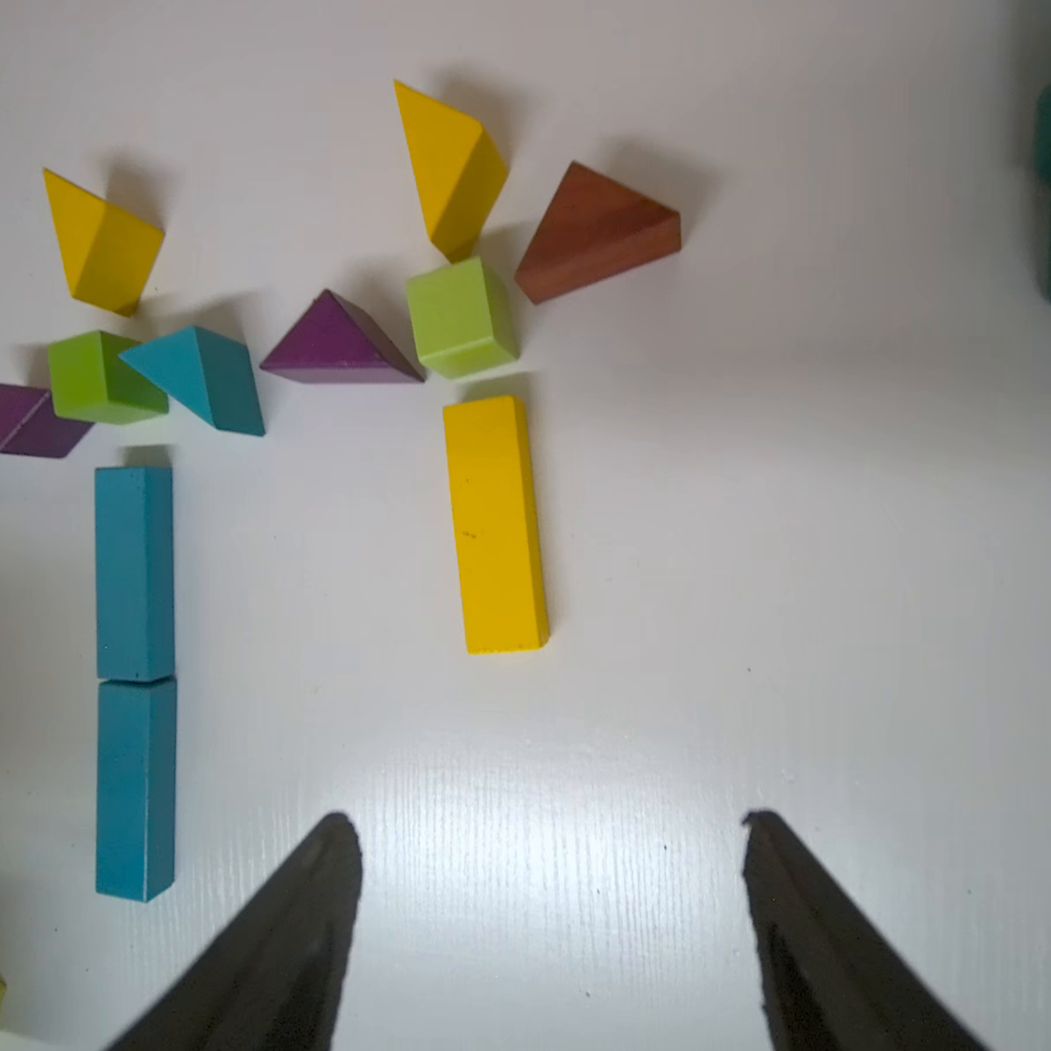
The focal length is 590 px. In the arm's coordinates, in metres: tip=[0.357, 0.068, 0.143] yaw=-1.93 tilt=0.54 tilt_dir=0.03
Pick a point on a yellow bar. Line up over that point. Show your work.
Yellow bar: pixel (490, 469)
Where the gripper would land: (620, 670)
Offset right in the image ≈ -0.049 m
Offset up in the image ≈ 0.073 m
Image right, in the arm's axes = (cos(yaw), sin(yaw)) = (cos(-1.93), sin(-1.93)) = (-0.352, -0.936)
Image up, in the arm's axes = (-sin(yaw), cos(yaw)) = (0.936, -0.352)
Move = offset right × image right + offset up × image up = -0.049 × (-0.352, -0.936) + 0.073 × (0.936, -0.352) = (0.086, 0.020) m
New position = tip + move = (0.357, 0.068) + (0.086, 0.020) = (0.443, 0.088) m
Length of the move = √(0.086² + 0.020²) = 0.088 m
Lined up already (within 0.02 m)? 0.088 ≥ 0.02, so no
